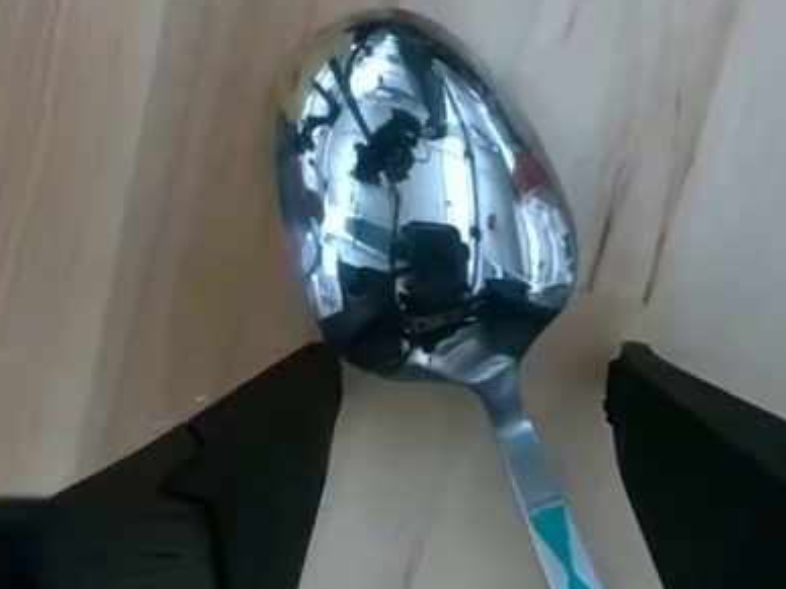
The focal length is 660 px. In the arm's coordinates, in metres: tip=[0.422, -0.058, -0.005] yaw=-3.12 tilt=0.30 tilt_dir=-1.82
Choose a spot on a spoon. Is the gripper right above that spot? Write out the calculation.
Spoon: at (430, 197)
Spot straight below the gripper: (470, 374)
Gap right in the image ≈ -0.008 m
Gap up in the image ≈ 0.028 m
Image right, in the arm's axes = (cos(yaw), sin(yaw)) = (cos(-3.12), sin(-3.12)) = (-1.000, -0.022)
Image up, in the arm's axes = (-sin(yaw), cos(yaw)) = (0.022, -1.000)
Move = gap right × image right + gap up × image up = -0.008 × (-1.000, -0.022) + 0.028 × (0.022, -1.000) = (0.009, -0.028) m
New position = tip + move = (0.422, -0.058) + (0.009, -0.028) = (0.431, -0.086) m
Length of the move = √(0.009² + (-0.028)²) = 0.029 m
Lined up (within 0.02 m)? 0.029 ≥ 0.02, so no
